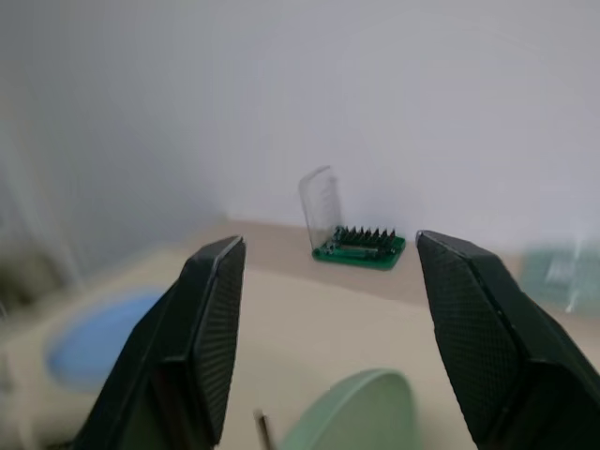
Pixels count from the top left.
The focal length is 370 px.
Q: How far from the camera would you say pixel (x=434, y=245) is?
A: Roughly 9.0cm.
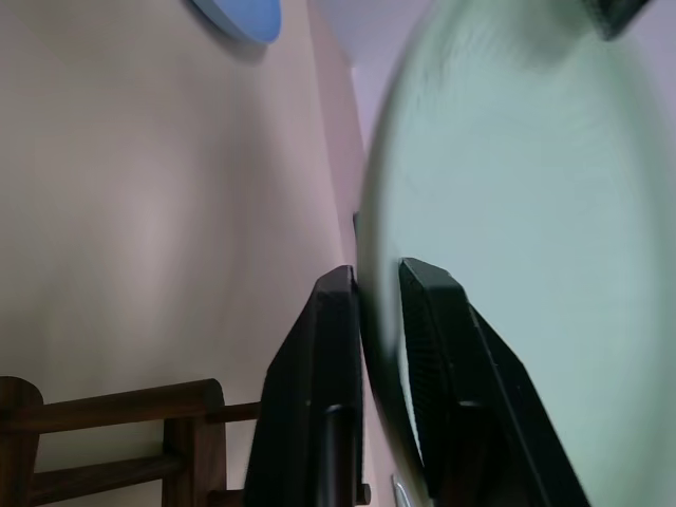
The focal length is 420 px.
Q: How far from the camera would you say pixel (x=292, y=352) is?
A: Roughly 6.8cm.
